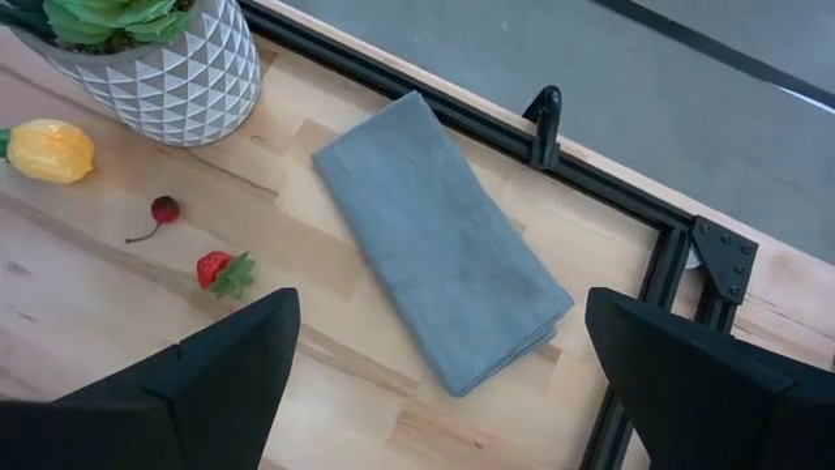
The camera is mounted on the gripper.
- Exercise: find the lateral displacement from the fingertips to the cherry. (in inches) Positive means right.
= -8.6
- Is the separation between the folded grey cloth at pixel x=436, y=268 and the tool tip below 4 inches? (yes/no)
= no
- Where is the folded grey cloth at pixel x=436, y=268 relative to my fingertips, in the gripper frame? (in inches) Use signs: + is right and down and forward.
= 0.2, 3.9, 9.2
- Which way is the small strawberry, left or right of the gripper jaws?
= left
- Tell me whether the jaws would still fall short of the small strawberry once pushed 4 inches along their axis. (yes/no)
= yes
